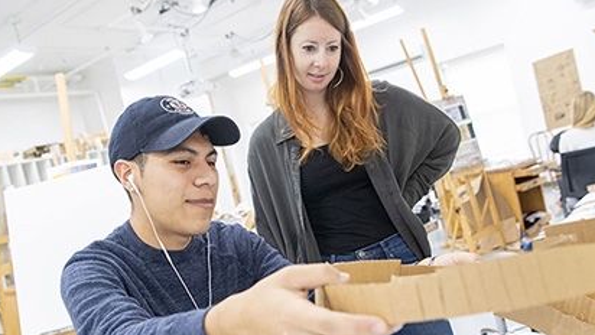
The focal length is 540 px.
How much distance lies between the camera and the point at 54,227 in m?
1.96

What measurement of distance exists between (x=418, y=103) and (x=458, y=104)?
3.84m

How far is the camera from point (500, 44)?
8356 mm

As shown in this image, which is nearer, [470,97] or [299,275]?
[299,275]

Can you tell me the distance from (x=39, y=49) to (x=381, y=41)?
5.44 metres

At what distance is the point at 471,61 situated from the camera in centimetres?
883

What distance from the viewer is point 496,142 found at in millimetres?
8829

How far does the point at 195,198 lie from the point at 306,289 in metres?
0.55

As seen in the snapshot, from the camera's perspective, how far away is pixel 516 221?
5.22 metres

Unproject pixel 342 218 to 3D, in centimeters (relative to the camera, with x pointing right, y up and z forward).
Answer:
(13, -14, 149)

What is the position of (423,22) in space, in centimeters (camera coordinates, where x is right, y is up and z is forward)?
(209, 240, 903)

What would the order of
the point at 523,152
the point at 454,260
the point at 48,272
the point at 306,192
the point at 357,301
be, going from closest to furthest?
the point at 357,301
the point at 454,260
the point at 306,192
the point at 48,272
the point at 523,152

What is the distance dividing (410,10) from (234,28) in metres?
2.96

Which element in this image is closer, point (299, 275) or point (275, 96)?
point (299, 275)

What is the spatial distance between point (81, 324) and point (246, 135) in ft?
36.0

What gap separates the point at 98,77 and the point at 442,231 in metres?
6.36

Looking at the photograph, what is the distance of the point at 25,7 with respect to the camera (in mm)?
6258

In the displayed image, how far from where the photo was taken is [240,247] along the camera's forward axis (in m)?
1.19

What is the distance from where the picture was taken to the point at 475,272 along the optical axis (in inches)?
16.2

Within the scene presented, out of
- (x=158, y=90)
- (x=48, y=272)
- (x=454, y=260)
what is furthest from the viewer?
(x=158, y=90)

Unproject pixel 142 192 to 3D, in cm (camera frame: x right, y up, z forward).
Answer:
(-30, -5, 103)

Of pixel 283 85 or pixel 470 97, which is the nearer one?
pixel 283 85

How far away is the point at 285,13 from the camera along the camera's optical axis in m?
1.47
